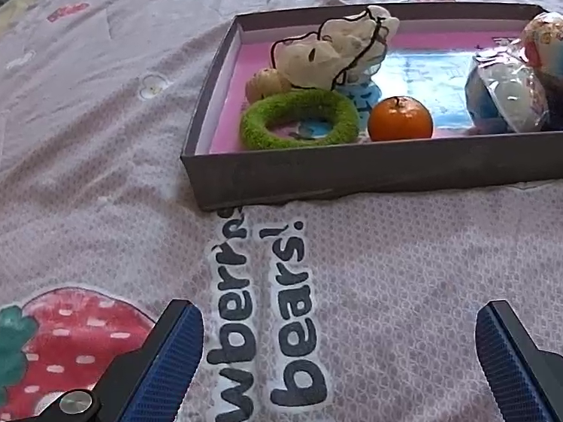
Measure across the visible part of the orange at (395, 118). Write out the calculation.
Real span ~ 3.7 cm
Opposite edges: (368, 120), (431, 116)
Apparent span = sqrt((431 - 368)**2 + (120 - 116)**2) = 63 px
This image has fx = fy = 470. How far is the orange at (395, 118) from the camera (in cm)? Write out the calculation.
Depth = focal length * real span / apparent span = 470 * 3.7 / 63 = 27.6 cm
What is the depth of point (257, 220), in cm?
24.6
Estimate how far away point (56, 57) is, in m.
0.43
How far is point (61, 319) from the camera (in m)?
0.19
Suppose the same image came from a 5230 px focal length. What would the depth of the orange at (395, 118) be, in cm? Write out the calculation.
Depth = focal length * real span / apparent span = 5230 * 3.7 / 63 = 307.2 cm
